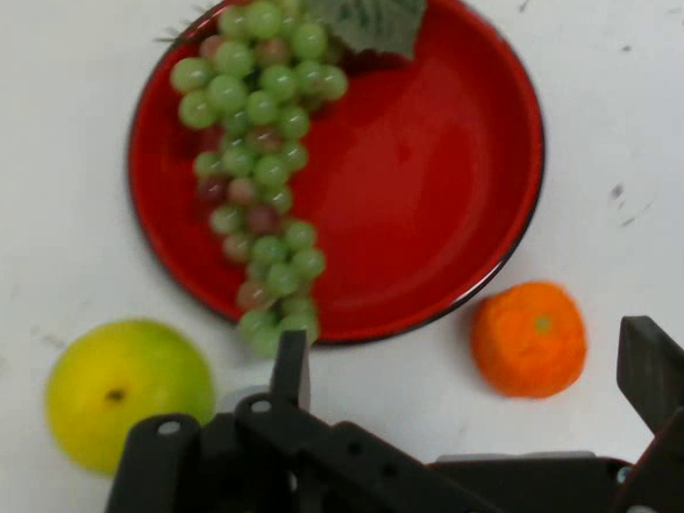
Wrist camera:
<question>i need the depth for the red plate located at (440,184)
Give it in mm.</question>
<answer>about 418 millimetres</answer>
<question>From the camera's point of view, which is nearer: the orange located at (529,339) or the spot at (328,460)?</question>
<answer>the spot at (328,460)</answer>
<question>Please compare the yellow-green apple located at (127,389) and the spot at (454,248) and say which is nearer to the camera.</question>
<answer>the yellow-green apple located at (127,389)</answer>
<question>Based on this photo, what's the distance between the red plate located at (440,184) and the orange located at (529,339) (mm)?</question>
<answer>about 117 millimetres</answer>
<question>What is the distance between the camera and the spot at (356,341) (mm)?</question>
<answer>about 375 millimetres</answer>
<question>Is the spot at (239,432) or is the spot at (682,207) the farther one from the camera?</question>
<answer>the spot at (682,207)</answer>
